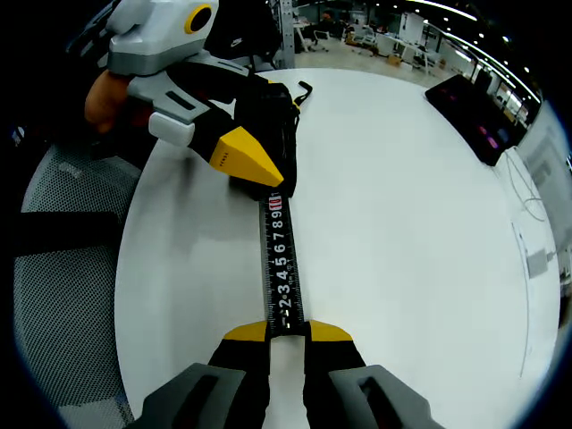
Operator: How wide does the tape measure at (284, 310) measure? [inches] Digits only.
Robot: 0.9
